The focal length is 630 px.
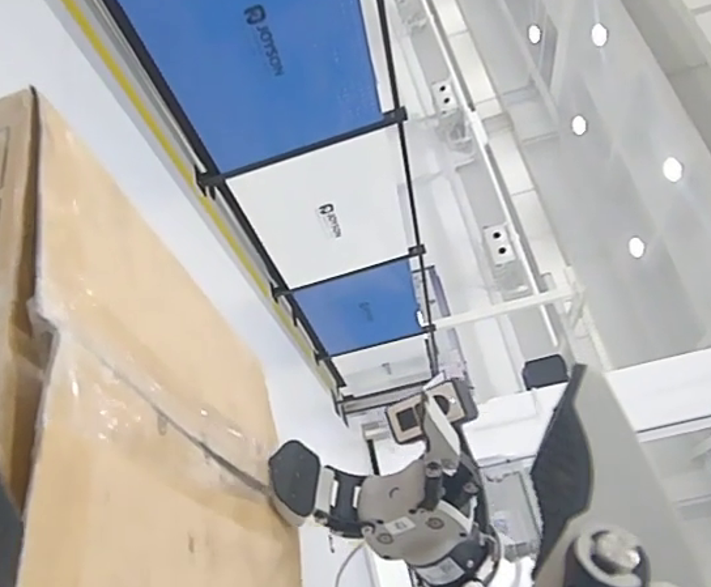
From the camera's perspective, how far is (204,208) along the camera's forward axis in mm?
3266

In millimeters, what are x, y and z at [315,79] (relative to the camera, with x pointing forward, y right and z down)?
(2949, -186, -986)

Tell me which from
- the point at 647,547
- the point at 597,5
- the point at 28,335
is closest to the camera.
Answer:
the point at 647,547

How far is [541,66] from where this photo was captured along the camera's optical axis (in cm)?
711.6

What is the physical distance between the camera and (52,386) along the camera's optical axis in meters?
0.191

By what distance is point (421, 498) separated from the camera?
1.372ft

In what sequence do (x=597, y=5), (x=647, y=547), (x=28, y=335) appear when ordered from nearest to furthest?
(x=647, y=547) → (x=28, y=335) → (x=597, y=5)

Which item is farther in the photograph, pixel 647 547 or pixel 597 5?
pixel 597 5

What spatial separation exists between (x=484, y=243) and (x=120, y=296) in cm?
652.6

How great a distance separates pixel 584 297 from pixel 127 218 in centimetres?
698.2

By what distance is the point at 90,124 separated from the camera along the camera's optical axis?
6.986 feet

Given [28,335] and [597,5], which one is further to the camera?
[597,5]

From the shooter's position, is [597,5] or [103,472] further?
[597,5]

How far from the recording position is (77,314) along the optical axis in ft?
0.762

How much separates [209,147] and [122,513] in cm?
310.9

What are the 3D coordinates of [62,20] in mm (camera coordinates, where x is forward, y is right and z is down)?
(2093, -1017, -963)

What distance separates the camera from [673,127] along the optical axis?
6.186m

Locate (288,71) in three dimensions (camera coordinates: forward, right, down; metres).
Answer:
(2.877, -0.305, -1.005)

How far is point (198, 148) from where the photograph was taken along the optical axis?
3.125m

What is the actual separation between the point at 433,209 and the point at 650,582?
650.2 centimetres

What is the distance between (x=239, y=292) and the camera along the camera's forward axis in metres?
3.520

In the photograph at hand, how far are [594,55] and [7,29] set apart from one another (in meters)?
6.030

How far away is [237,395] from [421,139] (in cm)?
627.0
